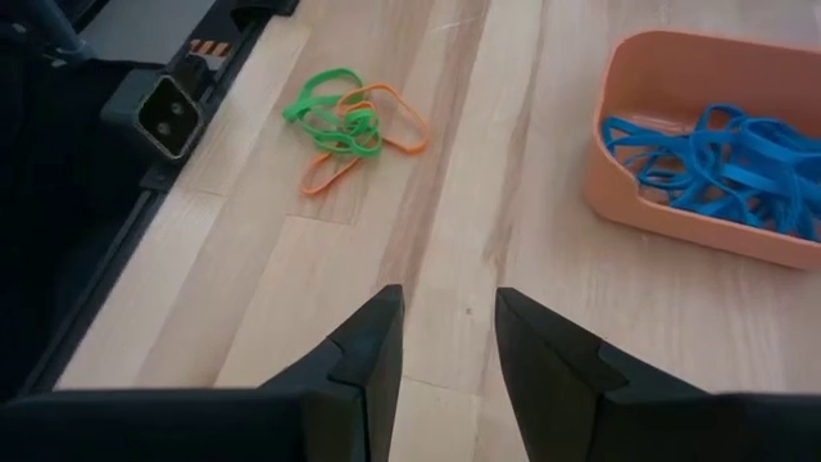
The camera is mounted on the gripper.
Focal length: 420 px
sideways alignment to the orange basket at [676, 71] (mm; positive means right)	144
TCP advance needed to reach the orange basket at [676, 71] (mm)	163
